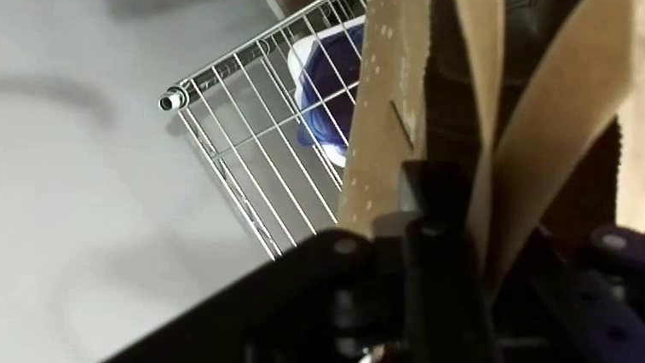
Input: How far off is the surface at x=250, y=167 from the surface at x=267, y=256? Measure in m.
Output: Around 0.182 metres.
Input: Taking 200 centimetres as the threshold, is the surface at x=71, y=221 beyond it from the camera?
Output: No.
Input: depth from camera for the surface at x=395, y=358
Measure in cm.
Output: That's 9.6 centimetres.
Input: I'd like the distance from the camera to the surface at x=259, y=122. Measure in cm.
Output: Depth: 119.7 centimetres.
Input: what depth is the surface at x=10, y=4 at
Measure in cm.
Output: Approximately 75.1 centimetres.
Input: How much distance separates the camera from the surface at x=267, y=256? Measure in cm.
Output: Looks like 99.9 centimetres.
